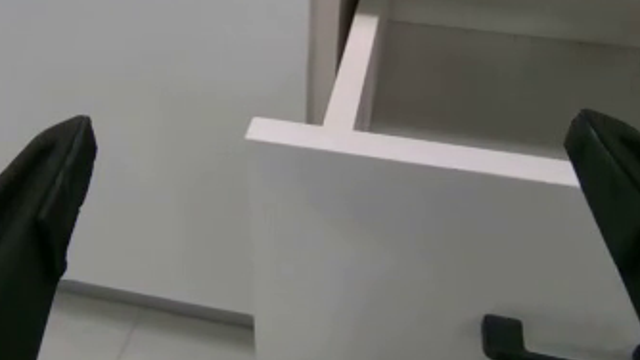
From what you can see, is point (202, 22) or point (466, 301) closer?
point (466, 301)

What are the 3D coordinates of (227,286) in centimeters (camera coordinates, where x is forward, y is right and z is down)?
(67.9, -10.2, 11.5)

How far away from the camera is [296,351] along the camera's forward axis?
1.366 feet

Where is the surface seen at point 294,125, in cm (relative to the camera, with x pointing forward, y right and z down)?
(31.2, -1.4, -2.7)

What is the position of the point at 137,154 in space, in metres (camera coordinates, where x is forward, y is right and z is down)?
(0.581, -0.172, -0.024)

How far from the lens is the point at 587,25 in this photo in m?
0.682

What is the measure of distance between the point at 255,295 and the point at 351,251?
0.247 feet

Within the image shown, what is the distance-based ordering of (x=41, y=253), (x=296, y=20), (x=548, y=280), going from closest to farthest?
(x=41, y=253) → (x=548, y=280) → (x=296, y=20)

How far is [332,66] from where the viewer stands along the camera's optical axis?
19.56 inches

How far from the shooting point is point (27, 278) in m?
0.096

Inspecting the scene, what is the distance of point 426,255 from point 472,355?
0.091 metres

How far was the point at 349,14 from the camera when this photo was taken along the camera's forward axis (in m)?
0.496

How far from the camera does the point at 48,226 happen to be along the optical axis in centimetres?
10.2

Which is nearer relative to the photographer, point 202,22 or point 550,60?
point 202,22

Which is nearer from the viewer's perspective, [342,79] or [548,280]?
[548,280]

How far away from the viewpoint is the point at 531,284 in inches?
13.15

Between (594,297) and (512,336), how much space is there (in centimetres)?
4.8

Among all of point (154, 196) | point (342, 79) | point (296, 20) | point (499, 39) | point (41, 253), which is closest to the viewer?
point (41, 253)

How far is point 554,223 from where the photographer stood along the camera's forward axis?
1.000ft

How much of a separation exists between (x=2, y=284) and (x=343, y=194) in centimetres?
23.6

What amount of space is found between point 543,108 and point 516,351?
0.334 m

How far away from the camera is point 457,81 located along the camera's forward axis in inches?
25.18

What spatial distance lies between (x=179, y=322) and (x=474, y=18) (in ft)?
1.659
